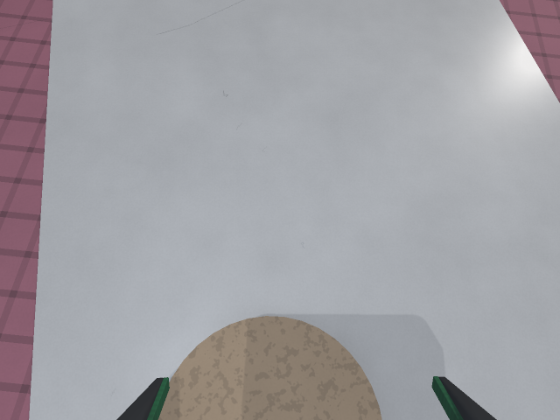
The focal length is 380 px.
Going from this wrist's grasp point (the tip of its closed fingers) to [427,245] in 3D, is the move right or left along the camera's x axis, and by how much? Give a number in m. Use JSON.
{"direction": "right", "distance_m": 0.062}

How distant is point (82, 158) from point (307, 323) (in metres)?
0.135

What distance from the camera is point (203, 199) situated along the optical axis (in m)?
0.182

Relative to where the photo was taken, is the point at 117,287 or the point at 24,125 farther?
the point at 24,125

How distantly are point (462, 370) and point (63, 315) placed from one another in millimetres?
169

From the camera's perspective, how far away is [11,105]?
19.8 cm

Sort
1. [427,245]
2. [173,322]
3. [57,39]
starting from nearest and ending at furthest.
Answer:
[173,322] < [427,245] < [57,39]

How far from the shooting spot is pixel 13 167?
18.4 centimetres

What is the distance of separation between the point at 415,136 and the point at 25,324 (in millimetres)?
204

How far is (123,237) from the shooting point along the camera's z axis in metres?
0.172

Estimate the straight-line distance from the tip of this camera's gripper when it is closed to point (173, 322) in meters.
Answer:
0.059

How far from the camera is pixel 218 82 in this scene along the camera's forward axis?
211mm

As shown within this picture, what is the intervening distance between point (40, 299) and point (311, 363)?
11.7cm

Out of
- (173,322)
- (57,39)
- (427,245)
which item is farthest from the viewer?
(57,39)

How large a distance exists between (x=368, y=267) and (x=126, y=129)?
0.140 meters

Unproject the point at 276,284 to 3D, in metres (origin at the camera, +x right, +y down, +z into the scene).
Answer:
(-0.002, 0.033, 0.168)

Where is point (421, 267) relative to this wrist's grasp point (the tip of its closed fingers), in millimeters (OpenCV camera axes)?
(58, -36, 37)

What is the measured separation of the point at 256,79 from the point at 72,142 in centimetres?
10.3

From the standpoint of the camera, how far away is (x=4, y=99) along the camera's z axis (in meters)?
0.199

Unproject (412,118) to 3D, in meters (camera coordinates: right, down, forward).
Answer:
(0.073, -0.051, 0.208)

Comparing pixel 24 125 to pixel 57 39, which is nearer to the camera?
pixel 24 125

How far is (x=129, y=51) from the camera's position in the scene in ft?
0.710

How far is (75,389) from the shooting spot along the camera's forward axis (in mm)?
147

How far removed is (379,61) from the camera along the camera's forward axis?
22.4 cm

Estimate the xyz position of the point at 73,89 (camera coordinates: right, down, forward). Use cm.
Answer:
(-11.2, -6.5, 20.4)
